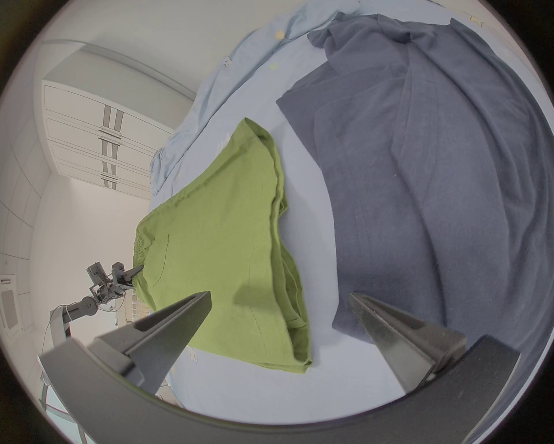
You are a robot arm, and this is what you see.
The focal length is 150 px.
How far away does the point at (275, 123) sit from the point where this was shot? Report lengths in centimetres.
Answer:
18.0 cm
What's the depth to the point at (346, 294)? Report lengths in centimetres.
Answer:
8.8 cm
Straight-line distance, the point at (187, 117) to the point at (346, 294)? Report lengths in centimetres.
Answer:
71.4 cm
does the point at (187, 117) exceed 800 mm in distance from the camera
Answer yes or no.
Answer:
No
